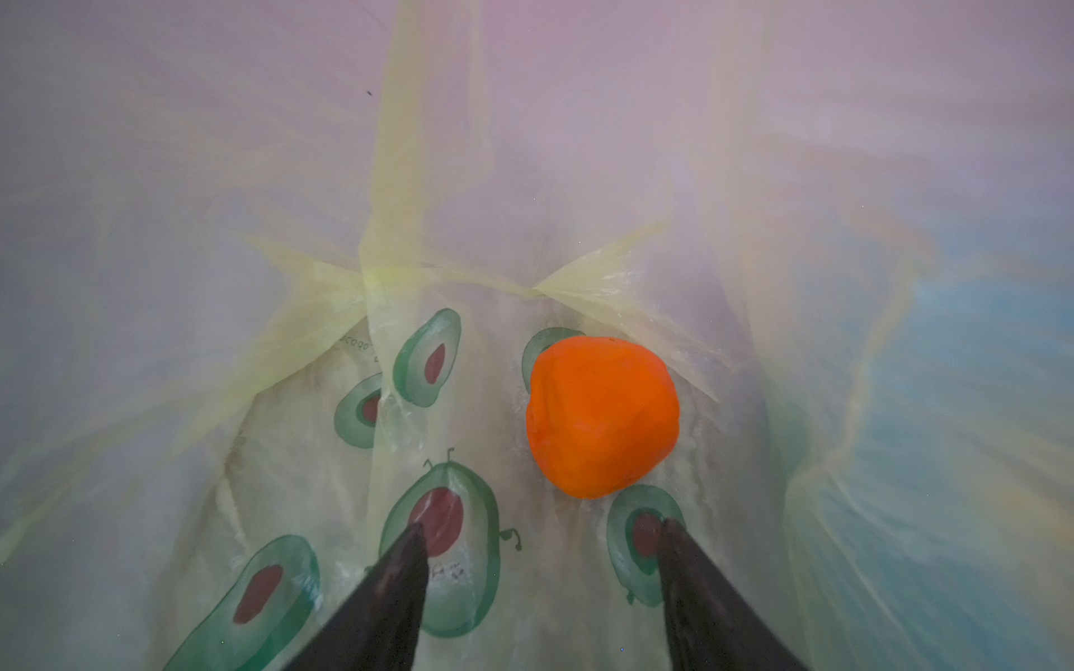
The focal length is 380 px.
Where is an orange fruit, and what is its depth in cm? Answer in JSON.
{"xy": [602, 413], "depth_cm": 16.3}
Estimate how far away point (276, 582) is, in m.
0.169
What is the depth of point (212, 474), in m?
0.192
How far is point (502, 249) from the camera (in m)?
0.294
